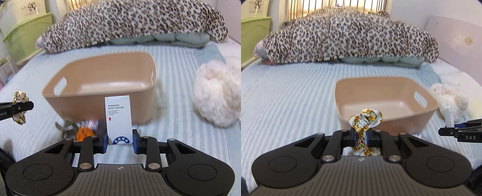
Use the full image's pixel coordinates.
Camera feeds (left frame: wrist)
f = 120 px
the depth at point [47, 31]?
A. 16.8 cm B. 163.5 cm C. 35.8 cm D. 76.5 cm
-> D. 76.5 cm
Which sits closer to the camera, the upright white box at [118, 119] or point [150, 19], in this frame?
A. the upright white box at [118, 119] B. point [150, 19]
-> A. the upright white box at [118, 119]
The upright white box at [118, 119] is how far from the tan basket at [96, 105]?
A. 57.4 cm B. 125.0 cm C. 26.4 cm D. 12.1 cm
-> D. 12.1 cm
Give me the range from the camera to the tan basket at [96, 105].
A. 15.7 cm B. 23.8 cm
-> B. 23.8 cm
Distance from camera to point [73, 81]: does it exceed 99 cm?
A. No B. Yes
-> A. No
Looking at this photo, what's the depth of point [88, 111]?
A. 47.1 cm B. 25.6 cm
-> B. 25.6 cm
